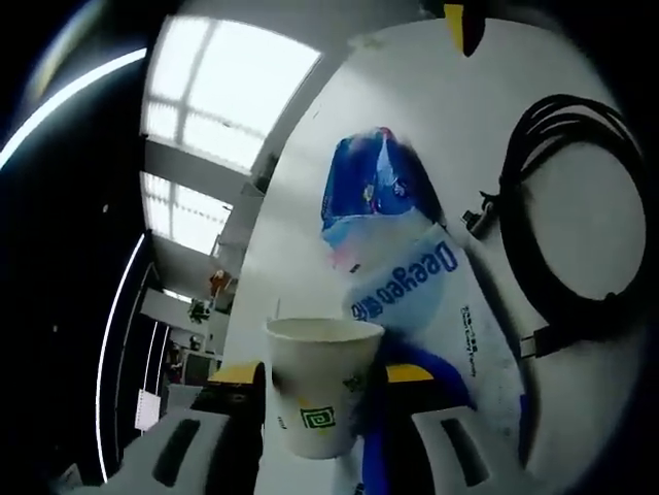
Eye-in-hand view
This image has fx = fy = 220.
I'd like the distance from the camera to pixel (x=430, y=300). Its depth is about 11.1 centimetres.
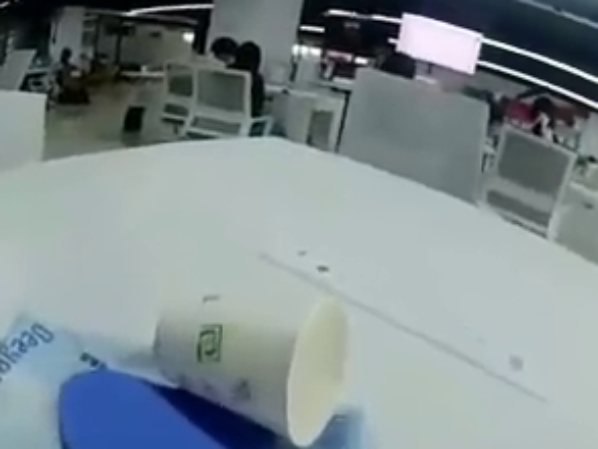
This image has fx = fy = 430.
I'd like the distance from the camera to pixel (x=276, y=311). Its depth is about 18.6 centimetres.
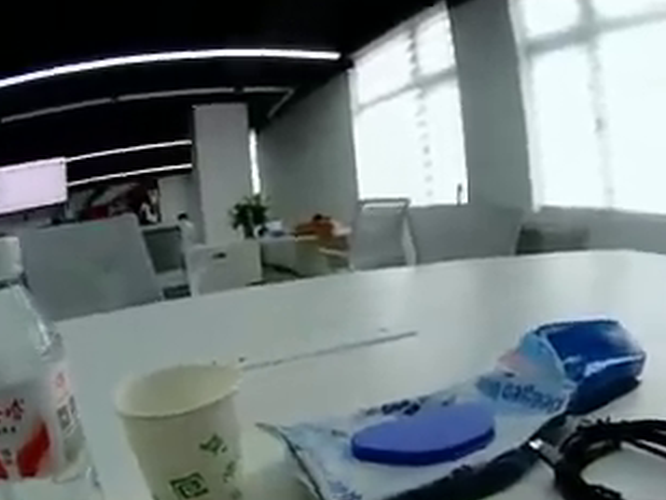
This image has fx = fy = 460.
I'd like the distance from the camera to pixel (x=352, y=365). Its depth is about 49.1 centimetres.
